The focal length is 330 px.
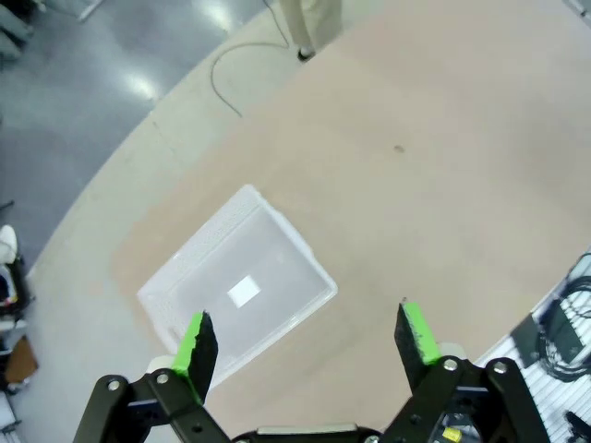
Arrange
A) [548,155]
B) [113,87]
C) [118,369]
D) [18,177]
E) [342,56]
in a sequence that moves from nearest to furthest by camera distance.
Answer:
[548,155]
[342,56]
[118,369]
[113,87]
[18,177]

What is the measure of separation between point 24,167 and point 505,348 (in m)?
3.089

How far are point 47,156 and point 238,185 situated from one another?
223.6 centimetres

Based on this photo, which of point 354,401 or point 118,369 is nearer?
point 354,401

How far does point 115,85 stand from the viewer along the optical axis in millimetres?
1833

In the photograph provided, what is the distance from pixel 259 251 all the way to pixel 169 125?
4.572 feet

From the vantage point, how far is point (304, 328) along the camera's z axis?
1.802 feet

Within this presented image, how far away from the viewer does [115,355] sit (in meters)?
1.643

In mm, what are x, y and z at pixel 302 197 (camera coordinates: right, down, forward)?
(13, -48, 567)

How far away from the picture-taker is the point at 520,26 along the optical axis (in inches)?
18.97

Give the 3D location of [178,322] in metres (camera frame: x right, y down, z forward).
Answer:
(-0.219, 0.182, 0.590)

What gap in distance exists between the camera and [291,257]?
564 millimetres

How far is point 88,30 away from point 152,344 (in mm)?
2700

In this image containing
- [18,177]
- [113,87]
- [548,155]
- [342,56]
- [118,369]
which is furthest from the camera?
[18,177]

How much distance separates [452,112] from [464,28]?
0.197 meters

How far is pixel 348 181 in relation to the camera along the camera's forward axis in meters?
0.549

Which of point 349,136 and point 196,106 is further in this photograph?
point 196,106

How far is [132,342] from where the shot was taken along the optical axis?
161.9cm

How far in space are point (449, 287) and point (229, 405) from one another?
0.453m

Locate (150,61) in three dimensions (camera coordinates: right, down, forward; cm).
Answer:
(-90.2, -102.6, 178.0)

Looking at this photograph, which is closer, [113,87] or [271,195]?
[271,195]

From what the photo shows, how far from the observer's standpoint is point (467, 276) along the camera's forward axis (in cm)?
48.8

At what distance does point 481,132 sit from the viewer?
0.497 metres
